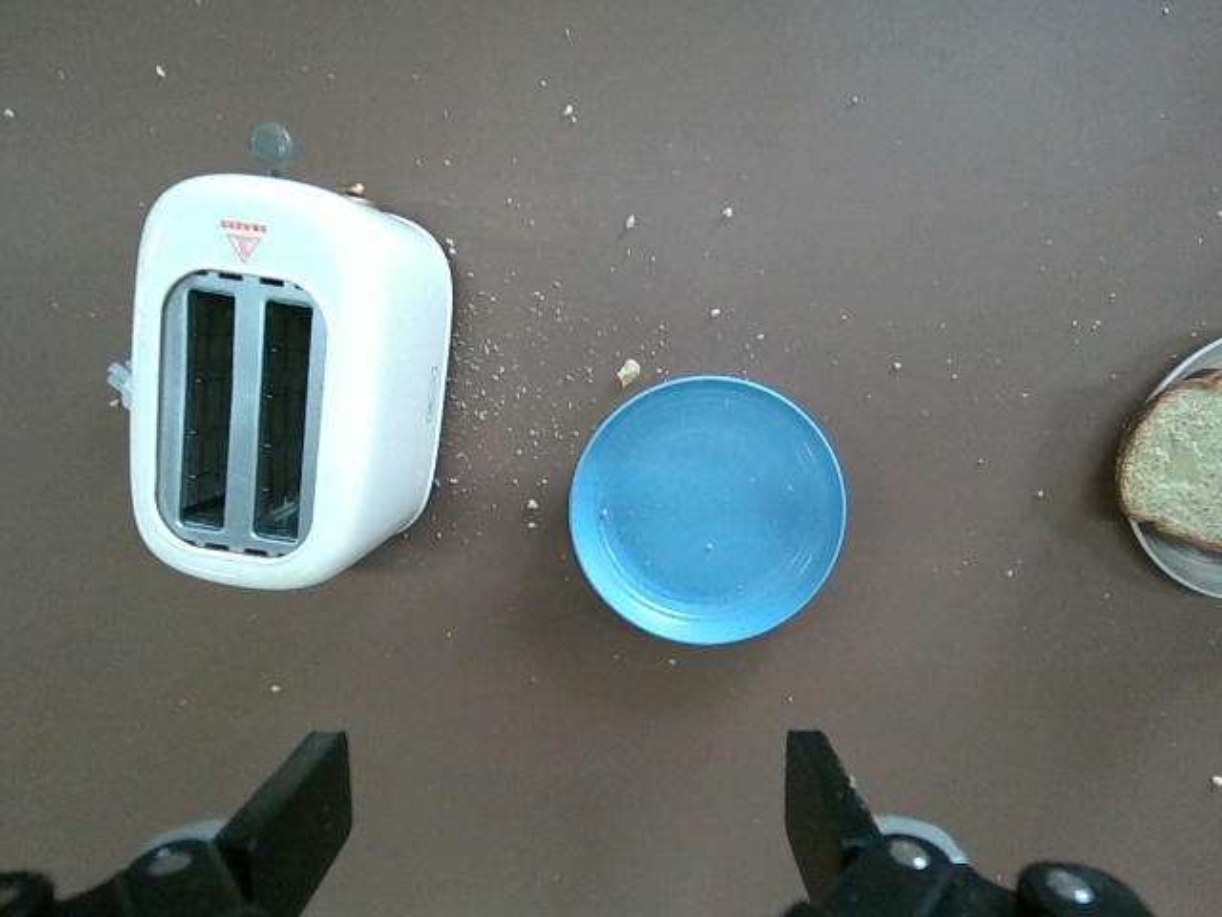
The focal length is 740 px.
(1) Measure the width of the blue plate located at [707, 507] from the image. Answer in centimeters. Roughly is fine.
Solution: 20
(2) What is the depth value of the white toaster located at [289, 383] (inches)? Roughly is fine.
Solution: 16
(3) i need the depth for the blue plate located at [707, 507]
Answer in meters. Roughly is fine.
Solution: 0.55
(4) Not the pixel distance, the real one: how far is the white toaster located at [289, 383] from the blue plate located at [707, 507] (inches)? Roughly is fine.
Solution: 12
